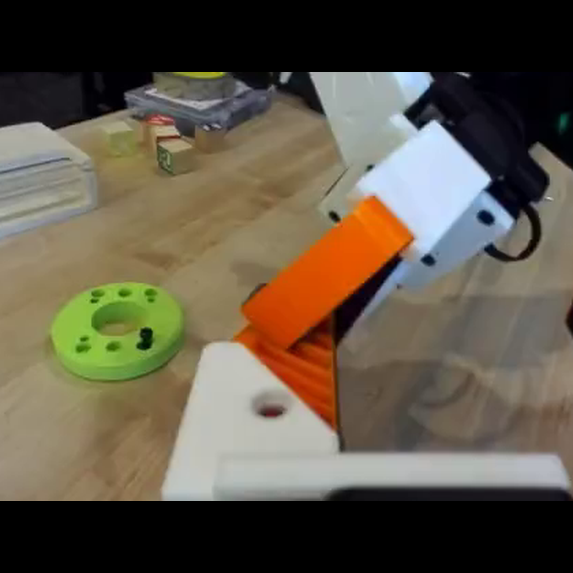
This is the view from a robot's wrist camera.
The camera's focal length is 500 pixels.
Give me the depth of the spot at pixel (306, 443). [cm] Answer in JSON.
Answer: {"value_cm": 12.6}
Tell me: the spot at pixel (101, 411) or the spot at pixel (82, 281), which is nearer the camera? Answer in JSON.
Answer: {"value": "spot at pixel (101, 411)"}
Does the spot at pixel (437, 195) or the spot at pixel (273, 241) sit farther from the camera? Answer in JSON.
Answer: {"value": "spot at pixel (273, 241)"}
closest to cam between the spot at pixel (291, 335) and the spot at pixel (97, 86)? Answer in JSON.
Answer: {"value": "spot at pixel (291, 335)"}
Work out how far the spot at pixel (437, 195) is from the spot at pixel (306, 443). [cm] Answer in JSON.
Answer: {"value_cm": 9.2}
